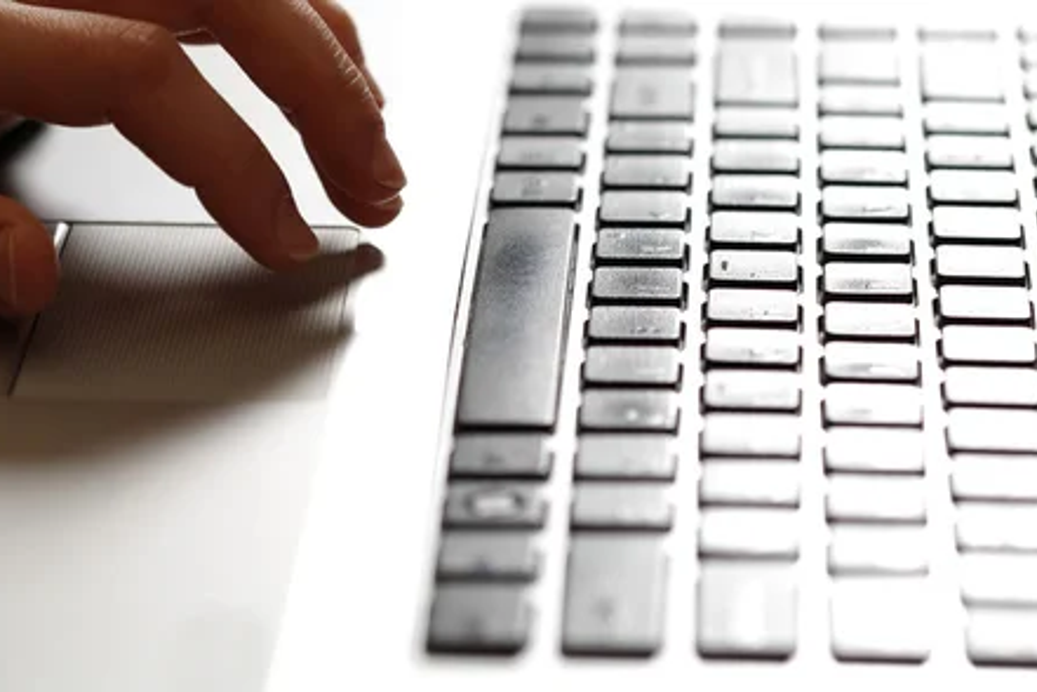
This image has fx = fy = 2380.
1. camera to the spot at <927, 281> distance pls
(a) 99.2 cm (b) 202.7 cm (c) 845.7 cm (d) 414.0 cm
(a) 99.2 cm
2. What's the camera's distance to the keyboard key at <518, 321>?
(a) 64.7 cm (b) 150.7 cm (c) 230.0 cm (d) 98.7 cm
(d) 98.7 cm
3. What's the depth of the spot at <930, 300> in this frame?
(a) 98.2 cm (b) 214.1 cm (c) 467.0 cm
(a) 98.2 cm
